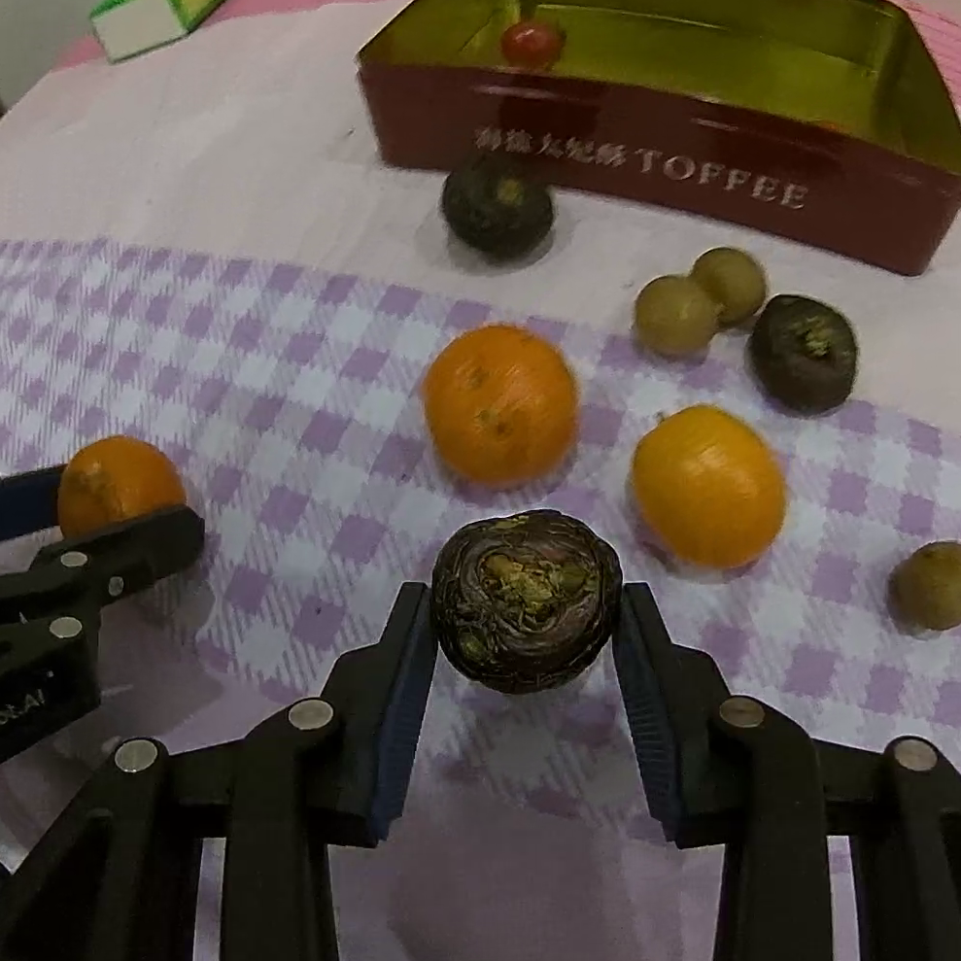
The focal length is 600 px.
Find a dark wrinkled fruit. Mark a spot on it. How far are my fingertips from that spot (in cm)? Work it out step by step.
Where the fingertips would meet: at (526, 611), depth ≈ 12.9 cm
Dark wrinkled fruit: at (524, 592), depth ≈ 10.7 cm
Forward = object depth − fingertip depth = 10.7 − 12.9 = -2.2 cm
Right of the fingertips ≈ -0.1 cm
Down from the fingertips ≈ -1.0 cm
Straight-line distance = √(forward² + right² + down²) = √((-2.2)² + (-0.1)² + (-1.0)²) = 2.4 cm
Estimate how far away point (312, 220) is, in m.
0.221
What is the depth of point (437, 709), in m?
0.142
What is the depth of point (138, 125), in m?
0.290
